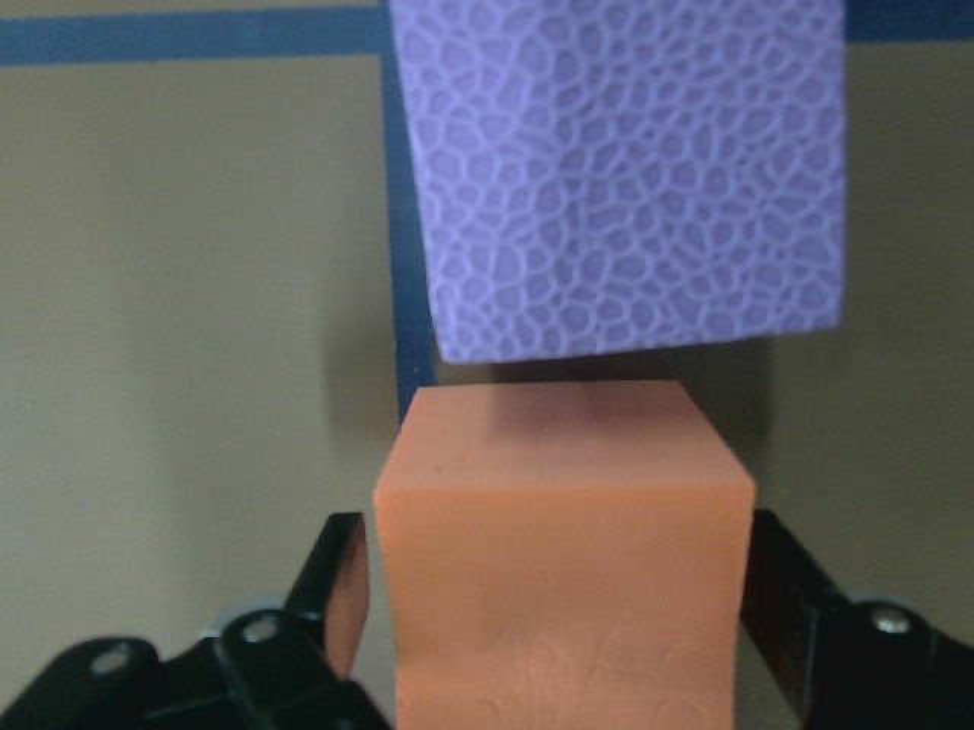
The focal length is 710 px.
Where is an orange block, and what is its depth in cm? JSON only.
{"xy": [566, 520], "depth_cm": 11.4}
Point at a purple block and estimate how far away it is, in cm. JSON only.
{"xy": [630, 160], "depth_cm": 9.6}
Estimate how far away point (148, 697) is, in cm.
9.5
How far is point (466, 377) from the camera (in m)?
0.17
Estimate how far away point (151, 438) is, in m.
0.18
